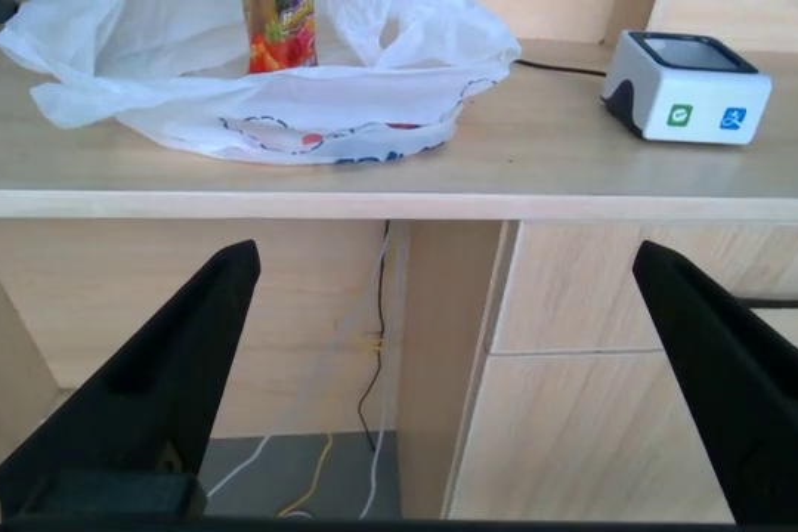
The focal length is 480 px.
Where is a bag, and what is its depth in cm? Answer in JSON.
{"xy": [144, 58], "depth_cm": 37.4}
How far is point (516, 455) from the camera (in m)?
0.513
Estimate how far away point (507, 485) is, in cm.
54.3
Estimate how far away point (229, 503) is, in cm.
108.9
